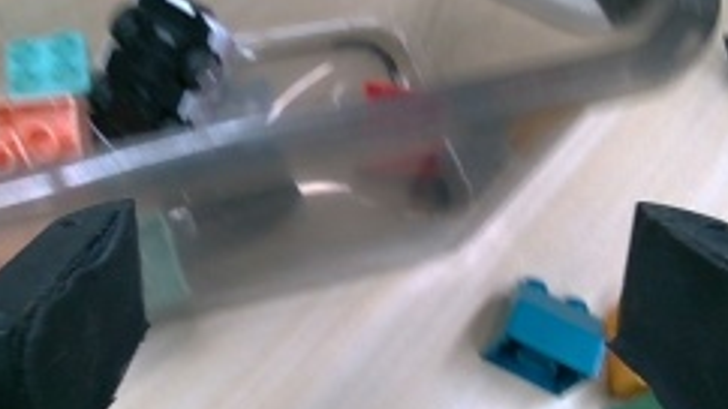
Would you mind estimating how wide the blue brick at (549, 347) is in centimeters? No need to be exact. Tell me briefly.
The blue brick at (549, 347) is roughly 3 centimeters across.
